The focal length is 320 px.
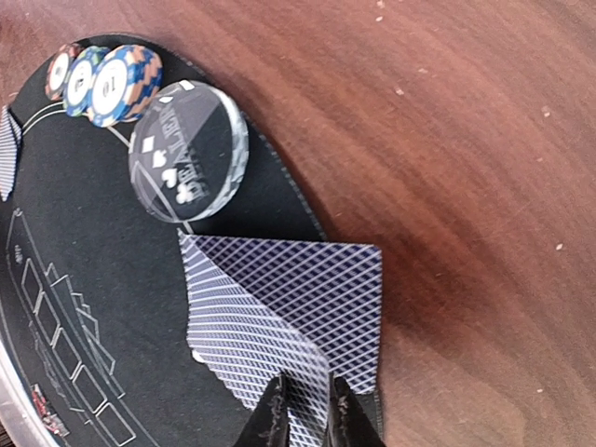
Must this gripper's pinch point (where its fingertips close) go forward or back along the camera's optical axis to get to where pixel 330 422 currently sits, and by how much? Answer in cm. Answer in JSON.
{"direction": "back", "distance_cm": 2.1}

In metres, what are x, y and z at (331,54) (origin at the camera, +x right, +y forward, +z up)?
(0.011, 0.108, 0.063)

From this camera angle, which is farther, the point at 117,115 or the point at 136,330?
the point at 136,330

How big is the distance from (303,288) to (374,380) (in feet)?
0.154

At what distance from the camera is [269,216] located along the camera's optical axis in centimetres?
11.9

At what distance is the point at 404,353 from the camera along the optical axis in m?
0.109

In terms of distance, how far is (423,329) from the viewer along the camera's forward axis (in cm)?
10.6

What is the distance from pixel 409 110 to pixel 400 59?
2.0cm

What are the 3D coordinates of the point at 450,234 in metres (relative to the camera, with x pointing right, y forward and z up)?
(0.051, 0.101, -0.004)

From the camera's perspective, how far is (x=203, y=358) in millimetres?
129

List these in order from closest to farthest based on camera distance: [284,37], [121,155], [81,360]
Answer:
[284,37] → [121,155] → [81,360]

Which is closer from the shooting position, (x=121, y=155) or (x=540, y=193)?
(x=540, y=193)

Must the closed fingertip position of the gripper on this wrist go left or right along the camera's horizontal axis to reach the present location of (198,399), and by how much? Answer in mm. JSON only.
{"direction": "left", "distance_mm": 57}

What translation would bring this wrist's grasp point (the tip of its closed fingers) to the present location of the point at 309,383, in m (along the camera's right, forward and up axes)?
(0.000, -0.007, 0.007)

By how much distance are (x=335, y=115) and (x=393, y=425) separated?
0.129 m

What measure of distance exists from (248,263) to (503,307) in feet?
0.321

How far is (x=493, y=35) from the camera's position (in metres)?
0.087

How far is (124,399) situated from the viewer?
171mm

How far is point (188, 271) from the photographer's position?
13.4cm

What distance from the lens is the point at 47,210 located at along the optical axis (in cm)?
18.1

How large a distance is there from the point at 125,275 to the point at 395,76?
0.161 meters

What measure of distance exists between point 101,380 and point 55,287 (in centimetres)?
7.8

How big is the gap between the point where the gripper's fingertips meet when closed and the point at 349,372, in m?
0.026

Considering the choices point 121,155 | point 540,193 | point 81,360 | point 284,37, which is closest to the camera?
point 540,193

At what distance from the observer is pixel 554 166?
0.085m

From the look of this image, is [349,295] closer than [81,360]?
Yes

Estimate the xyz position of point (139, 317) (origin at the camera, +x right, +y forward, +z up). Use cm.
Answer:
(-8.9, 15.2, -5.2)
